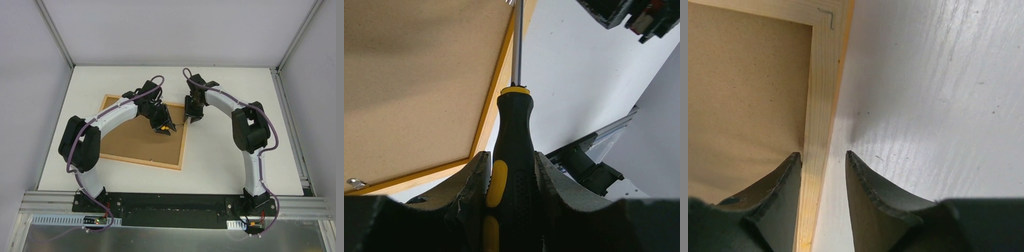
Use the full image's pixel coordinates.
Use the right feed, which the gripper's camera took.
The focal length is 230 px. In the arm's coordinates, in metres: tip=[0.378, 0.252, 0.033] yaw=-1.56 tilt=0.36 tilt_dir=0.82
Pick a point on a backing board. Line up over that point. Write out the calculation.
Backing board: at (707, 94)
Where the gripper would land: (824, 152)
Offset right in the image ~ -0.083 m
Offset up in the image ~ 0.031 m
Image right, in the arm's axes = (cos(yaw), sin(yaw)) = (cos(-1.56), sin(-1.56)) = (0.011, -1.000)
Image up, in the arm's axes = (-sin(yaw), cos(yaw)) = (1.000, 0.011)
Move = offset right * image right + offset up * image up = -0.083 * (0.011, -1.000) + 0.031 * (1.000, 0.011) = (0.030, 0.083) m
Target = tip + move = (0.378, 0.252) + (0.030, 0.083) = (0.408, 0.335) m
Length of the move = sqrt(0.030**2 + 0.083**2) = 0.088 m
Lined up before moving (within 0.02 m)? 0.088 >= 0.02, so no
